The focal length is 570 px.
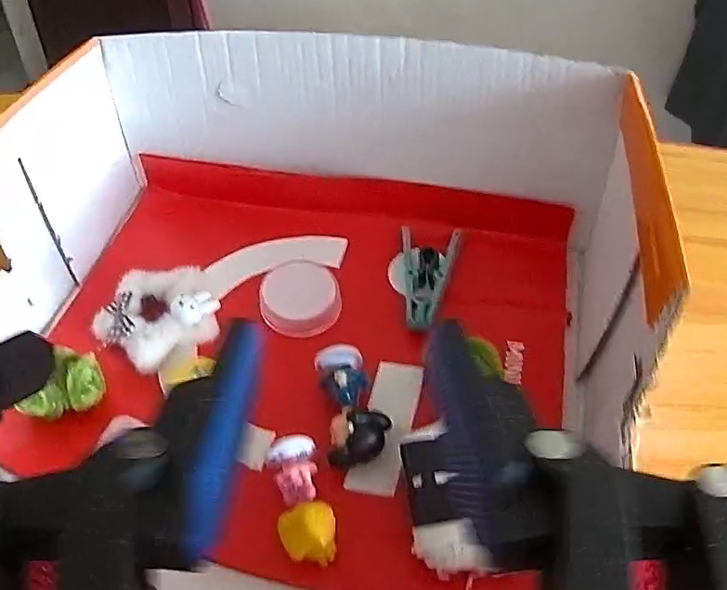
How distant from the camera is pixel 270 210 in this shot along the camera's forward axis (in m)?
0.33

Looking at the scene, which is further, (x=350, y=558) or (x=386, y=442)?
(x=386, y=442)

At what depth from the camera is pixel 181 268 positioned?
28.7 cm

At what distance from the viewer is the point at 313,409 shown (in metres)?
0.25

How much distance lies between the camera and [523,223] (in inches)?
11.55

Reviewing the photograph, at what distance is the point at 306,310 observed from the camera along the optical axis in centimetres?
27.1

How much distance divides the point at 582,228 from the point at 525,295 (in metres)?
0.05

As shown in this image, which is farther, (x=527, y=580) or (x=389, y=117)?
(x=389, y=117)

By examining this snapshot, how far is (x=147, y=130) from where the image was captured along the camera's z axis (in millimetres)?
309

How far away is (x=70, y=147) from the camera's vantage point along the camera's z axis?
26.8cm

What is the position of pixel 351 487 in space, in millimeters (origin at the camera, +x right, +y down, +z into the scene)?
(-4, 78, 223)

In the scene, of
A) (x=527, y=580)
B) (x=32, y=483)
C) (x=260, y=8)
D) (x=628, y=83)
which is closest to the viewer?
(x=32, y=483)

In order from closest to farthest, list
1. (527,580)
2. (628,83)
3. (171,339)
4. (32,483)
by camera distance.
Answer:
(32,483)
(527,580)
(628,83)
(171,339)

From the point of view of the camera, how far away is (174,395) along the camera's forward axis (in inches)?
3.81

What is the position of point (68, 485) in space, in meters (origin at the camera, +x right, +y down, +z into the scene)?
(-0.043, 0.031, 0.076)

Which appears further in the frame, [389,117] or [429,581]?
[389,117]

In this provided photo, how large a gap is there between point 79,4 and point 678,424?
61.14 inches

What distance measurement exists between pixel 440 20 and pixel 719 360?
1.22 meters

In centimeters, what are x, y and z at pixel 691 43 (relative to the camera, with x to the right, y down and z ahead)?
(77.2, -54.3, 107.7)

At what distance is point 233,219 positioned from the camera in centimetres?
32.5

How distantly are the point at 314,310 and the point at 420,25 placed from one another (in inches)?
47.99

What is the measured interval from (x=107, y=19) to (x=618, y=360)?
1.40m

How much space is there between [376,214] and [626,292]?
0.495 feet
